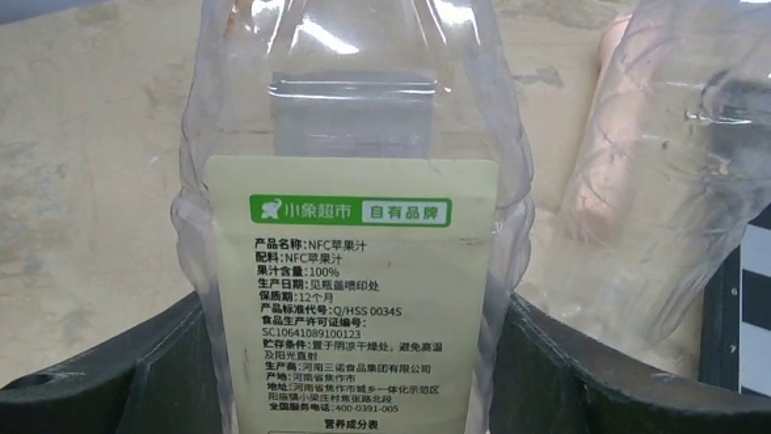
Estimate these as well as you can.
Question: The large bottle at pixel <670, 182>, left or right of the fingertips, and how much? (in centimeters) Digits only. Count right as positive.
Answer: 10.5

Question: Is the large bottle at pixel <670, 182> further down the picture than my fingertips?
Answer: no

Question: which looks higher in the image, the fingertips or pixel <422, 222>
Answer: pixel <422, 222>

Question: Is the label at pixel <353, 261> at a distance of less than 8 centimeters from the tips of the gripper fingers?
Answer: yes

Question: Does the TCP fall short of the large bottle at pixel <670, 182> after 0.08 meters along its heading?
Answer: no

